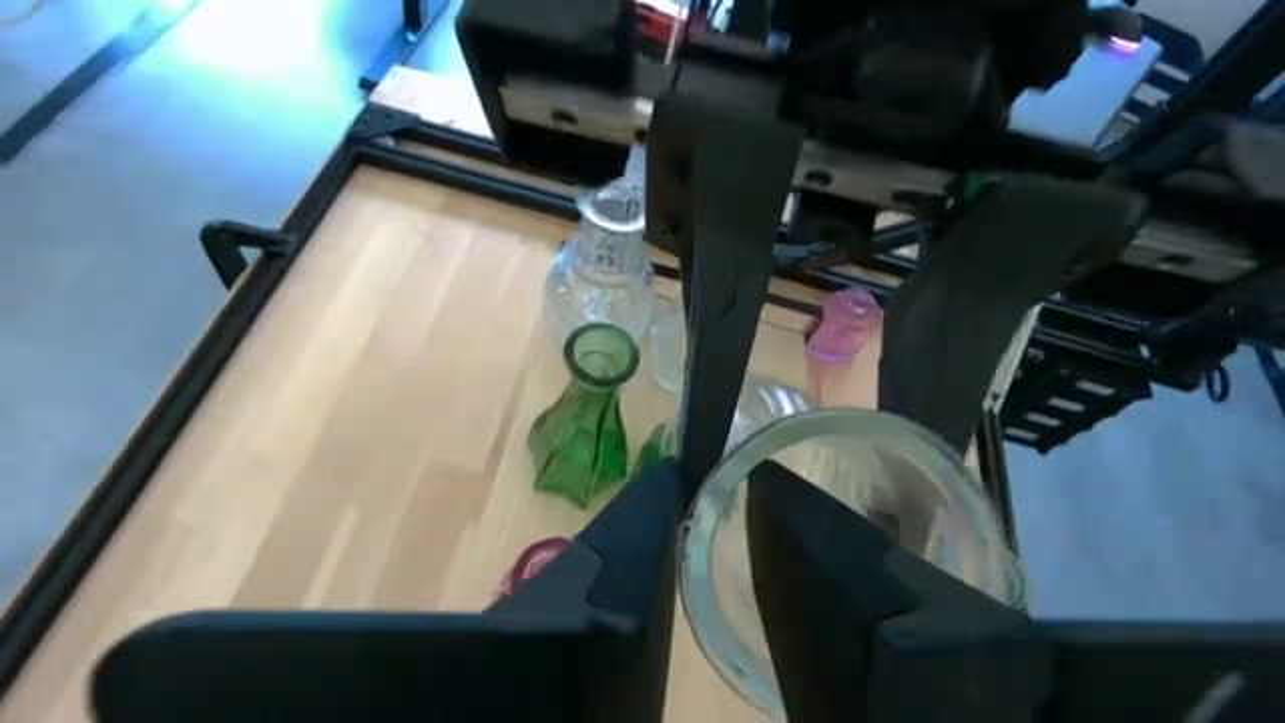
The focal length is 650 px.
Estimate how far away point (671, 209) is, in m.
0.156
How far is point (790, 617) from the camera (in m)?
0.081
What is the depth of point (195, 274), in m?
1.564
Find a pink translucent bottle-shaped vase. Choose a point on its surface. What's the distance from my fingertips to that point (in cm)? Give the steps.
Where the fingertips would meet: at (708, 481), depth: about 11.0 cm
Pink translucent bottle-shaped vase: at (850, 308), depth: about 64.1 cm
Forward = object depth - fingertip depth = 64.1 - 11.0 = 53.1 cm
Right of the fingertips: about 18.9 cm
Down from the fingertips: about -7.8 cm
Distance = sqrt(forward^2 + right^2 + down^2) = sqrt(53.1^2 + 18.9^2 + (-7.8)^2) = 56.9 cm
